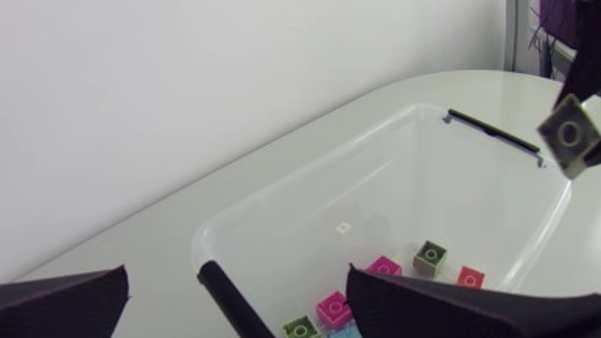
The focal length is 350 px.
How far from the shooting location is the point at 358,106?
760 millimetres

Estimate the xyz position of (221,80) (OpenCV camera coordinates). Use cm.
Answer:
(-13.1, -15.4, 58.2)

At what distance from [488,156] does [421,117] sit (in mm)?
84

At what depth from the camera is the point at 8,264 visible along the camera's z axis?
432mm

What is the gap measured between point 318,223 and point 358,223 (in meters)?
0.058

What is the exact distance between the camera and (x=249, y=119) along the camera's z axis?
0.650 m

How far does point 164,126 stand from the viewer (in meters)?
0.547

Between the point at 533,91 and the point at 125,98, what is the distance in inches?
35.80

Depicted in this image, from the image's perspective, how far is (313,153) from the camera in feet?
2.080

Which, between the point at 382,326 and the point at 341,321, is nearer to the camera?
the point at 382,326

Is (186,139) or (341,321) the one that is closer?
(341,321)

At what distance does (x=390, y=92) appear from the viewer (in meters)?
0.801

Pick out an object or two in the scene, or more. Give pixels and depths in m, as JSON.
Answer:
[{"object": "container", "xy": [295, 178], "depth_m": 0.287}]

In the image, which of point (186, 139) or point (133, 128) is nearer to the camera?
point (133, 128)

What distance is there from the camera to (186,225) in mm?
520

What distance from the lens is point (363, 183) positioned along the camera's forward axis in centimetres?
33.8

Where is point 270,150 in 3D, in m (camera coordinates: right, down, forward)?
(-0.057, -0.035, 0.663)

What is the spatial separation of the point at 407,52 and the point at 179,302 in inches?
31.51
